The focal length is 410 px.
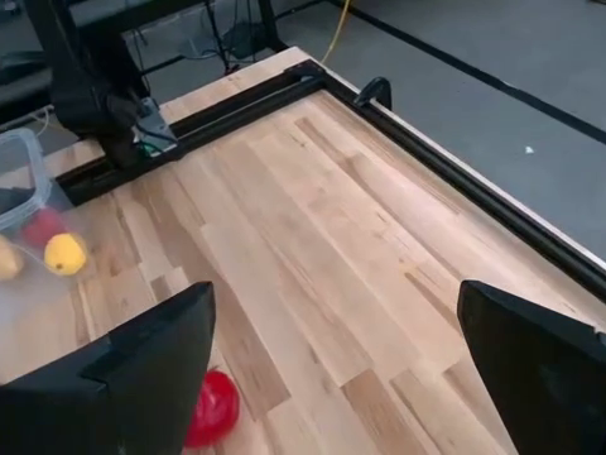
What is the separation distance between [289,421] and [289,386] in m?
0.04

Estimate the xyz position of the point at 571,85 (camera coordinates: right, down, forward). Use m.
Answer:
(1.438, -0.762, 2.167)

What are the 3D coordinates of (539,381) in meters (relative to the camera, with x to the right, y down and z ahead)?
(0.044, 0.029, 0.075)

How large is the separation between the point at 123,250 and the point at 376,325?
14.59 inches

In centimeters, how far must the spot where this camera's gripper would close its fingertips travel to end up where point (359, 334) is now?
35.3

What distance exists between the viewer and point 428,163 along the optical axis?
59.1cm

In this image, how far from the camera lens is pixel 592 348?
0.222 ft

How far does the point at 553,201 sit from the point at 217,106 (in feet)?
4.98

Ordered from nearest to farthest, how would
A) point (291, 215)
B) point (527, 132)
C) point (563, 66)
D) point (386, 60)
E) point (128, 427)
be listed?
point (128, 427), point (291, 215), point (527, 132), point (563, 66), point (386, 60)

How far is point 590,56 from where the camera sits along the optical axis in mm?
2308

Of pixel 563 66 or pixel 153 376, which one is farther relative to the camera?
pixel 563 66

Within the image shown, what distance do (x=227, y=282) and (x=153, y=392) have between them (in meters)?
0.45

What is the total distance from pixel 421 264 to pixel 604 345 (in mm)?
430

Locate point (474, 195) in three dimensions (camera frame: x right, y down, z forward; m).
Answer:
(0.224, -0.042, 0.534)

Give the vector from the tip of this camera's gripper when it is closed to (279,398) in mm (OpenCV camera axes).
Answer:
(-35, 155, 305)

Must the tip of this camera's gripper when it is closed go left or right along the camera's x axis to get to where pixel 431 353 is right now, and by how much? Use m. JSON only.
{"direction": "right", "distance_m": 0.120}

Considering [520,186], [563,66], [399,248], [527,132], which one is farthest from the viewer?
[563,66]

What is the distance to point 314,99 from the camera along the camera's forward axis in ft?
2.47

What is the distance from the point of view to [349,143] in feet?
2.15

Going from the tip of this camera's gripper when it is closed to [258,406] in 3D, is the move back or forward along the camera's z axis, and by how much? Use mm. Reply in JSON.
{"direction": "forward", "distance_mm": 304}

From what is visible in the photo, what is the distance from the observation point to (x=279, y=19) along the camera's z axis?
3.26 m

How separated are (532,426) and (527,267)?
1.438 ft

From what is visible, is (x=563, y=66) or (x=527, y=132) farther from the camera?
(x=563, y=66)

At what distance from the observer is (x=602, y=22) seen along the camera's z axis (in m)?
2.52

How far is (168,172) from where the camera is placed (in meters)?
0.68

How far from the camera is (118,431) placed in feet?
0.20

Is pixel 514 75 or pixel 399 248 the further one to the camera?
pixel 514 75
